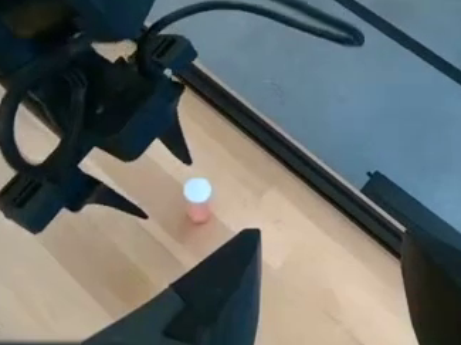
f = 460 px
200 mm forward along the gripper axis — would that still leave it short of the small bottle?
Yes
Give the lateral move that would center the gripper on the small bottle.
Left: 94 mm
